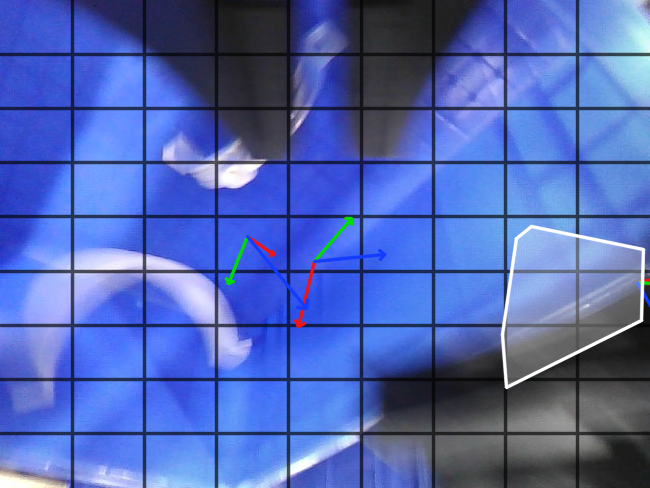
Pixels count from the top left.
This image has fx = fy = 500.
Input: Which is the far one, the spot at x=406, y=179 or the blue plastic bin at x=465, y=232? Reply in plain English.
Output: That would be the spot at x=406, y=179.
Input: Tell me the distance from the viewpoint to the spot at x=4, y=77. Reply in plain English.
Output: Somewhere near 31.2cm.
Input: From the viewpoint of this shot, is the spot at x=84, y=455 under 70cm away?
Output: Yes
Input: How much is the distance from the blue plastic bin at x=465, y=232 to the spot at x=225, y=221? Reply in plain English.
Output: Approximately 19.4cm.
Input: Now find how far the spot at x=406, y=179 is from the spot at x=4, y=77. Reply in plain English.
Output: Looks like 27.3cm.
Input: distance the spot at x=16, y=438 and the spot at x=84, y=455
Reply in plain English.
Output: Around 4.9cm.
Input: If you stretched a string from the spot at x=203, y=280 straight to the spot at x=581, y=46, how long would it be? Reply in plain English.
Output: 34.3cm
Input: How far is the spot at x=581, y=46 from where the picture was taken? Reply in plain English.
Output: Looks like 30.0cm.
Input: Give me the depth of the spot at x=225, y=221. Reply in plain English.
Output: I'd say 41.0cm.
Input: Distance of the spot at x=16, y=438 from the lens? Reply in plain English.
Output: Looks like 36.3cm.
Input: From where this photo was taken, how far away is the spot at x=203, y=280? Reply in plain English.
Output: Estimated at 46.4cm.
